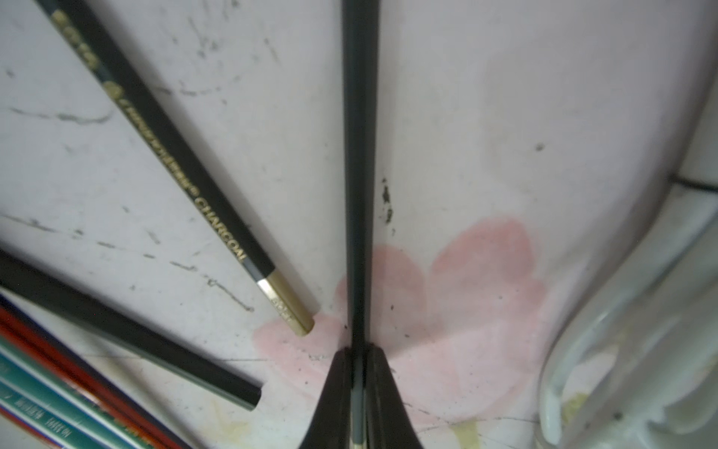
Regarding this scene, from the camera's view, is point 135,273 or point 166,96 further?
point 135,273

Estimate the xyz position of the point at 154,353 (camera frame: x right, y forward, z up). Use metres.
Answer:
(-0.070, 0.088, -0.044)

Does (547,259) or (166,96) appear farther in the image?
(547,259)

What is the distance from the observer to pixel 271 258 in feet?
0.26

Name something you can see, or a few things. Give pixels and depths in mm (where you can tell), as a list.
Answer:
- slim black pencil [359,155]
- pink floral mat [485,116]: 62 mm

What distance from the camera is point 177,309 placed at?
0.09 meters

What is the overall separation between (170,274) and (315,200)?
2.12 inches

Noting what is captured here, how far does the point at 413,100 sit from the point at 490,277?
58 millimetres

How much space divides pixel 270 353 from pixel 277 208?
58mm

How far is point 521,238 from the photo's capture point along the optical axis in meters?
0.08

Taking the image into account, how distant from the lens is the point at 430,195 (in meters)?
0.07

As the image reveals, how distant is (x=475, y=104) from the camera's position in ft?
0.20

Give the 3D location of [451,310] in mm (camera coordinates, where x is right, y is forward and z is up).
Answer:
(34, 88, -30)

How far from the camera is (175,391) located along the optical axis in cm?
10.6

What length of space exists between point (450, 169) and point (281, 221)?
0.161 ft

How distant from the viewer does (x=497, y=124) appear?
0.205ft

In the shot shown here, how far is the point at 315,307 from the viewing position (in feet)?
0.29
